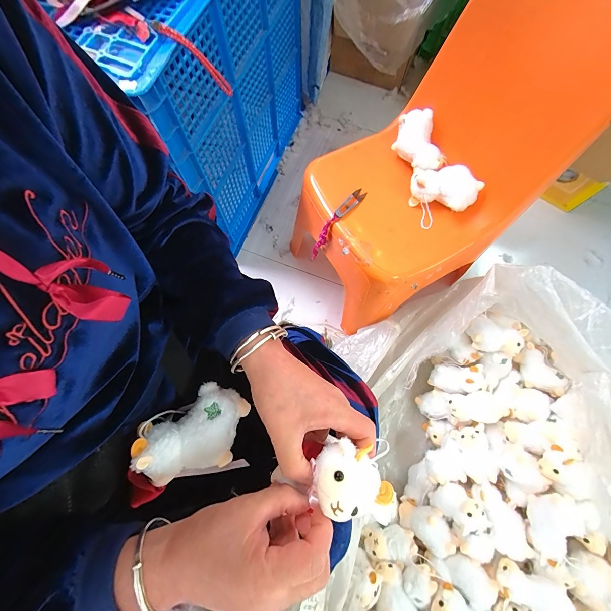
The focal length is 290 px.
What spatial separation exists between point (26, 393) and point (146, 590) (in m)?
0.166

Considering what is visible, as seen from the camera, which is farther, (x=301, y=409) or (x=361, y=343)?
(x=361, y=343)

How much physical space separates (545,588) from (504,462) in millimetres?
194

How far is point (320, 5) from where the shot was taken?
707mm

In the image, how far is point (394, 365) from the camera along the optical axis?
2.148 ft

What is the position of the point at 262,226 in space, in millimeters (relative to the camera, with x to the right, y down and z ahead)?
(-136, -250, 924)

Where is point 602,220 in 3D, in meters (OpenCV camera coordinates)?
(0.955, -0.273, 0.939)

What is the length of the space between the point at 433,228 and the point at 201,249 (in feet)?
1.502

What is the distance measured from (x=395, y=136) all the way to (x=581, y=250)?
2.519 ft

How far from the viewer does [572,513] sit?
1.650ft

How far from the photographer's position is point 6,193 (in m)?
0.168

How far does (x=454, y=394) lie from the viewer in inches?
26.61

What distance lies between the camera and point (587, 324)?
20.67 inches

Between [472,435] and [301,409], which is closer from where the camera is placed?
[301,409]

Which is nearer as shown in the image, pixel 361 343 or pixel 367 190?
pixel 367 190

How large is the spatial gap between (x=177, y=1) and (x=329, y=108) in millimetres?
696

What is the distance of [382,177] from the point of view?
2.002 feet

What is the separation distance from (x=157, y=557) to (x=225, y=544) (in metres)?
0.053

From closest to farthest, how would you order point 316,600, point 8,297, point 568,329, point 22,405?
point 8,297
point 22,405
point 316,600
point 568,329

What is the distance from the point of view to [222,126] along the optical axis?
0.611m

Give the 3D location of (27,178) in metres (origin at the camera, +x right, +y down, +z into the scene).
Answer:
(-0.169, -0.077, 0.178)

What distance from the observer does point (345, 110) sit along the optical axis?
41.01 inches

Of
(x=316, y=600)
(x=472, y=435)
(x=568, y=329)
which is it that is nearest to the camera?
(x=316, y=600)
